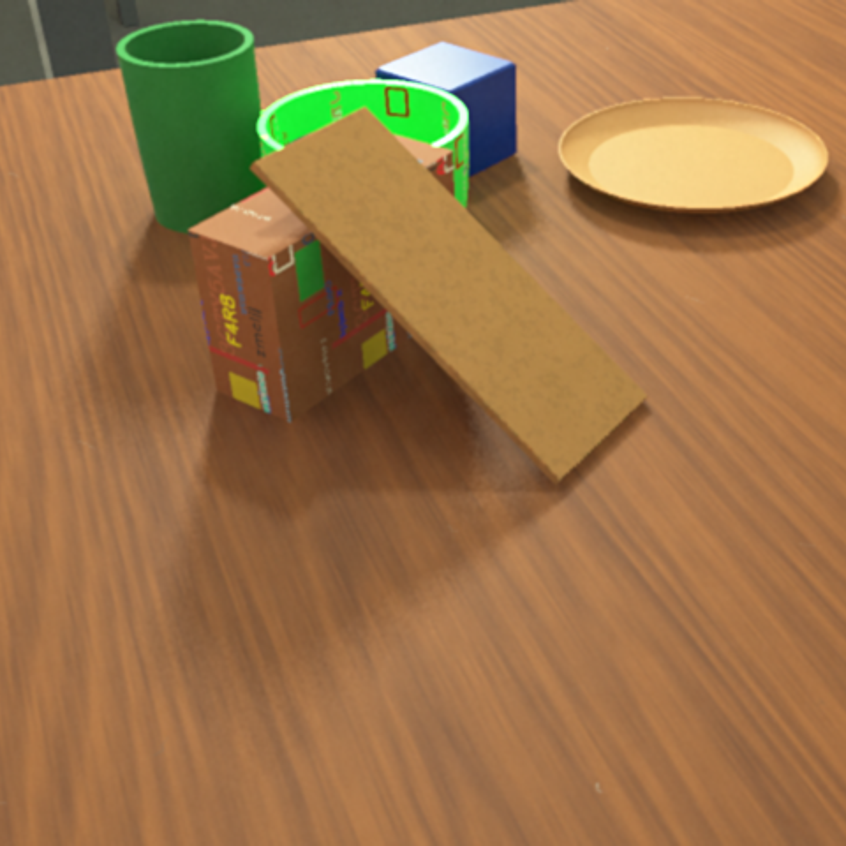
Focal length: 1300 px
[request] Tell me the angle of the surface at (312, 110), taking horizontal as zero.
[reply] approximately 90 deg
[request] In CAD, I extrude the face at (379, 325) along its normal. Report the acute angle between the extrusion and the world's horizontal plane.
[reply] approximately 0 deg
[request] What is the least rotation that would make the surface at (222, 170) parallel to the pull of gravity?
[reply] approximately 3 deg
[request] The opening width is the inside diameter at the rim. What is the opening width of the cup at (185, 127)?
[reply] approximately 5.8 centimetres
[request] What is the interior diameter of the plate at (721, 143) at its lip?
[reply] approximately 14.5 centimetres
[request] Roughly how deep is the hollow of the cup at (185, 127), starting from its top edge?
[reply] approximately 8.4 centimetres
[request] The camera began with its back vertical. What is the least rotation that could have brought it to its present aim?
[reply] approximately 35 deg
